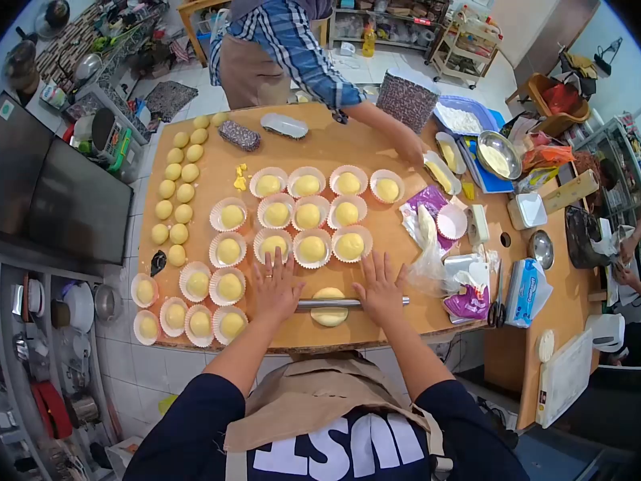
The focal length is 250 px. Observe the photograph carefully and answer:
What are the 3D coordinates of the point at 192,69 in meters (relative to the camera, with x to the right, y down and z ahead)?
(-1.206, -1.649, 1.689)

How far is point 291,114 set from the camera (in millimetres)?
679

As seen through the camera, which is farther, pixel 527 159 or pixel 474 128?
pixel 474 128

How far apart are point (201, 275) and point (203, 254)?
0.070 meters

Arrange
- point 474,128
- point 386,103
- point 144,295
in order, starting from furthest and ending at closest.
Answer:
point 474,128, point 386,103, point 144,295

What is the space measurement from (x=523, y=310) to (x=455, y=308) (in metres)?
0.242

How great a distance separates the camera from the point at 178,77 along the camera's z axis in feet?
5.781

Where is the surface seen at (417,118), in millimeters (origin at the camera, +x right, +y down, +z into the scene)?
(269, -341, 587)

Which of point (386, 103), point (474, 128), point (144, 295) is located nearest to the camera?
point (144, 295)

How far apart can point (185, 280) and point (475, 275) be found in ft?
2.435

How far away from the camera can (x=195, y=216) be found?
2.015ft

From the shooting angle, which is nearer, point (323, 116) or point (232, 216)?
point (232, 216)

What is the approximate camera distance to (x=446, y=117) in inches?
27.01

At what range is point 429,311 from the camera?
554 mm

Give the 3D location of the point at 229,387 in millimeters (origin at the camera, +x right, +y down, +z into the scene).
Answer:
(-134, 216, 301)

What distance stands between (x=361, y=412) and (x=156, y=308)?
551 millimetres

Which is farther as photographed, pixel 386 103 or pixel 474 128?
pixel 474 128

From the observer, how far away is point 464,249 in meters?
0.601

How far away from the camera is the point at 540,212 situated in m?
0.569

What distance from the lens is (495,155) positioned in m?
0.604

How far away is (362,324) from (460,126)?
714mm

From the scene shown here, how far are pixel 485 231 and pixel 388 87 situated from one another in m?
0.460

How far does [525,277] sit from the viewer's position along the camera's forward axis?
0.510 m
